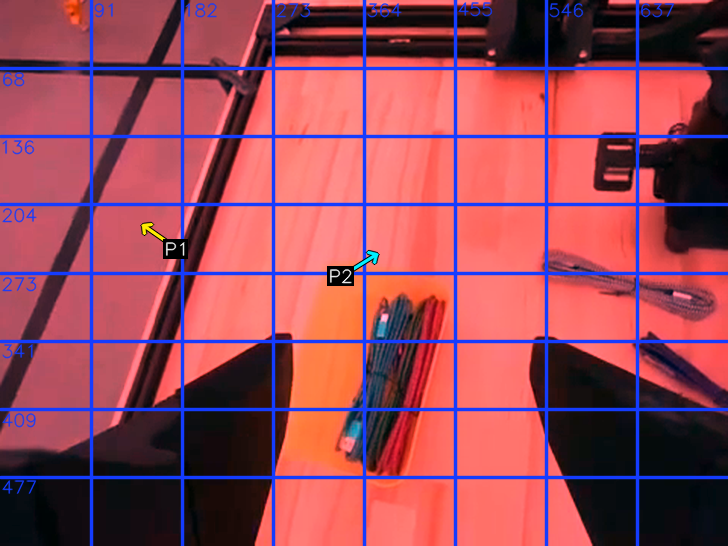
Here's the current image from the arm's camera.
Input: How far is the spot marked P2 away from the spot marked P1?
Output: Approximately 142.2 centimeters.
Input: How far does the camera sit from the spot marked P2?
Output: It's about 55.2 centimeters away.
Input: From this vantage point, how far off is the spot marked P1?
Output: I'd say 173.0 centimeters.
